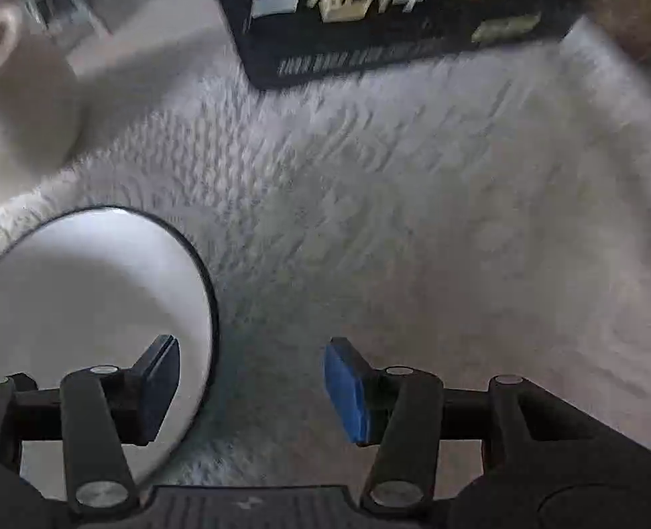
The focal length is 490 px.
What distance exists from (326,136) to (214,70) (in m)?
0.120

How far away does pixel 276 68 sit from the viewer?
314 millimetres

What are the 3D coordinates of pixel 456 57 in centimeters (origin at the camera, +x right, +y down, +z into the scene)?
(9.5, -14.0, 31.8)

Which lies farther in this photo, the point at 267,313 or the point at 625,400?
the point at 267,313

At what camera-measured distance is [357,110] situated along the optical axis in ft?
1.032

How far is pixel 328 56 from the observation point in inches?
12.08

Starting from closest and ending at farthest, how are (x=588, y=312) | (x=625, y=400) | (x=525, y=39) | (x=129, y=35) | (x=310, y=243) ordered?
(x=625, y=400) < (x=588, y=312) < (x=310, y=243) < (x=525, y=39) < (x=129, y=35)

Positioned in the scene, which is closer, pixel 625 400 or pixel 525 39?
pixel 625 400

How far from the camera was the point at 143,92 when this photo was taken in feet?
1.184

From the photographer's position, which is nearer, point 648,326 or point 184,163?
point 648,326

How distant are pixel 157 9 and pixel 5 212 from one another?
1.040 m

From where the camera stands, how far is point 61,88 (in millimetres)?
315

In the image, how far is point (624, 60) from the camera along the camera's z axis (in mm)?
277

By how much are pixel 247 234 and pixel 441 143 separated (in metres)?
0.127

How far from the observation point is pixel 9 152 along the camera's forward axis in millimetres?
294

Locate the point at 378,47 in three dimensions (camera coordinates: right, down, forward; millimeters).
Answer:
(38, -139, 303)

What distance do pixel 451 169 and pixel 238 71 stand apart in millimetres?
178

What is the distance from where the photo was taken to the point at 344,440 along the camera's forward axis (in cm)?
22.4

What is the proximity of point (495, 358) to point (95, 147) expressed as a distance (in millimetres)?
308

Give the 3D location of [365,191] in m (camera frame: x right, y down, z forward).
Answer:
(0.023, -0.041, 0.283)

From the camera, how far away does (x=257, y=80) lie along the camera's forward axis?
32.1 centimetres

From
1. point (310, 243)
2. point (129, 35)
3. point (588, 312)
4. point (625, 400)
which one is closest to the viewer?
point (625, 400)

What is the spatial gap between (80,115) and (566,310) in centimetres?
36.0
